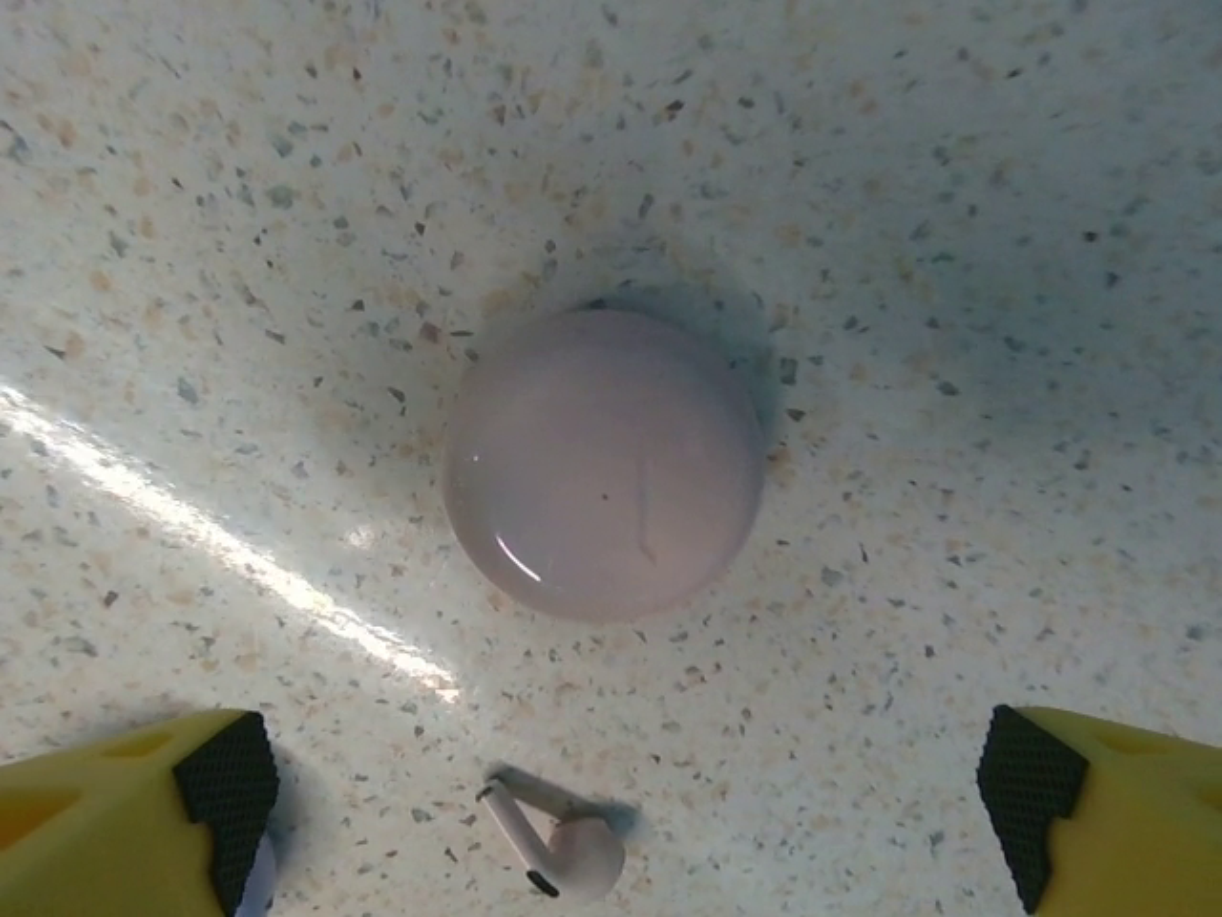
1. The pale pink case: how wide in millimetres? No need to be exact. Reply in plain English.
Measured across, the pale pink case comes to 49mm.
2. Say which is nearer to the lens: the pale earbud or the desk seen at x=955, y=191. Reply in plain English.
Between the desk and the pale earbud, the nearer to the camera turns out to be the desk.
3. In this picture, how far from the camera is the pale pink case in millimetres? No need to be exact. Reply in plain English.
The estimated depth of the pale pink case from the camera is 109mm.
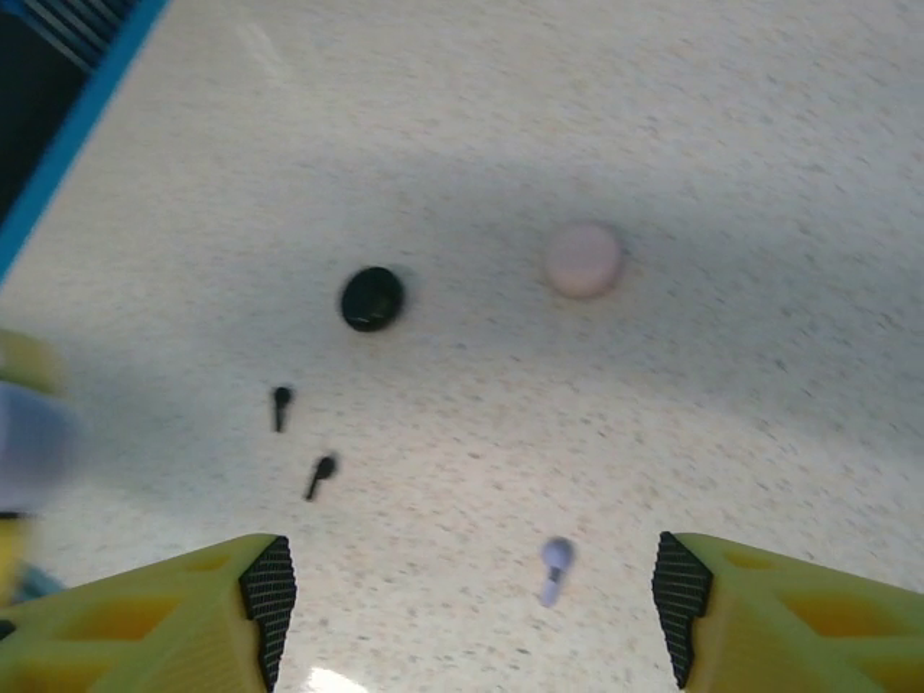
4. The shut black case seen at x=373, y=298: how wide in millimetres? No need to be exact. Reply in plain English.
Measured across, the shut black case seen at x=373, y=298 comes to 48mm.
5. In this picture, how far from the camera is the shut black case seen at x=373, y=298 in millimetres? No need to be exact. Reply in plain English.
The estimated depth of the shut black case seen at x=373, y=298 from the camera is 395mm.
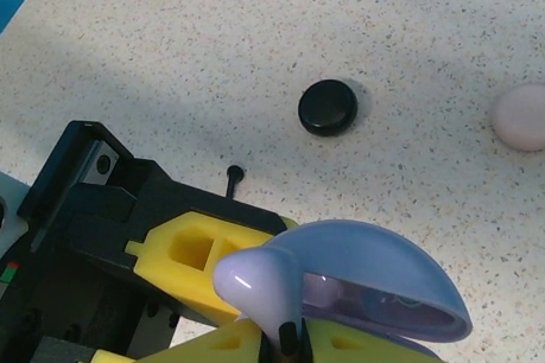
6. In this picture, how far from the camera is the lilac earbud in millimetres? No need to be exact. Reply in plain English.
The estimated depth of the lilac earbud from the camera is 79mm.
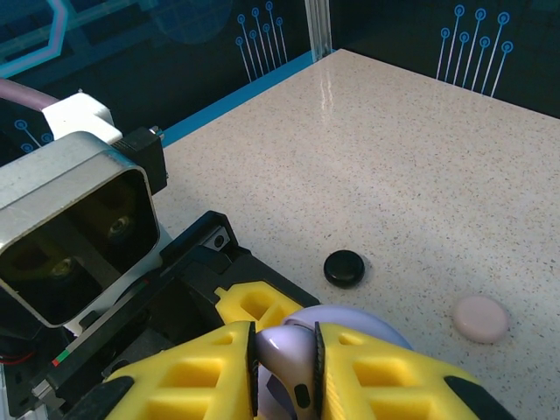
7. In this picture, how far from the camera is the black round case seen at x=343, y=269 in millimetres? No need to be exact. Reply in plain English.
The estimated depth of the black round case seen at x=343, y=269 from the camera is 406mm.
